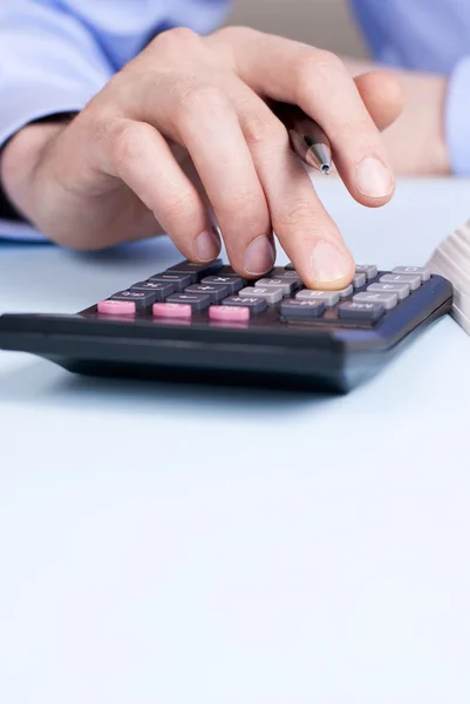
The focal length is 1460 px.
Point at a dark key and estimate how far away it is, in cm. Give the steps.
Pixel: (197, 268)
Opposite edges: (167, 270), (220, 266)
Apparent size = sqrt((220 - 167)**2 + (270 - 266)**2) = 53 px
Real size ~ 1.9 cm
Distance from the camera = focal length * real size / apparent size = 1460 * 1.9 / 53 = 52.3 cm
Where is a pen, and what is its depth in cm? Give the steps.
Pixel: (306, 137)
Opposite edges: (281, 103), (329, 173)
Apparent size = sqrt((329 - 281)**2 + (173 - 103)**2) = 85 px
Real size ~ 3.0 cm
Distance from the camera = focal length * real size / apparent size = 1460 * 3.0 / 85 = 51.5 cm
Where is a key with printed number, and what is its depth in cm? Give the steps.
Pixel: (136, 298)
Opposite edges: (111, 296), (156, 299)
Apparent size = sqrt((156 - 111)**2 + (299 - 296)**2) = 45 px
Real size ~ 1.4 cm
Distance from the camera = focal length * real size / apparent size = 1460 * 1.4 / 45 = 45.4 cm
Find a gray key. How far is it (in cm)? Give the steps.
Pixel: (377, 298)
Opposite edges: (354, 296), (397, 302)
Apparent size = sqrt((397 - 354)**2 + (302 - 296)**2) = 43 px
Real size ~ 1.3 cm
Distance from the camera = focal length * real size / apparent size = 1460 * 1.3 / 43 = 44.1 cm
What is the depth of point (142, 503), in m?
0.368
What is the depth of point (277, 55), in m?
0.577
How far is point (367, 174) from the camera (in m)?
0.503
